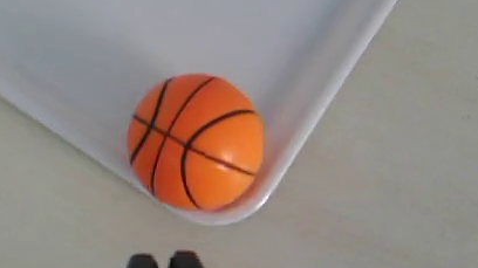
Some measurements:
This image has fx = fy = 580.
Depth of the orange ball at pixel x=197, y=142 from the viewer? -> Close to 221 millimetres.
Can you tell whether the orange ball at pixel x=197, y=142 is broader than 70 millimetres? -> no
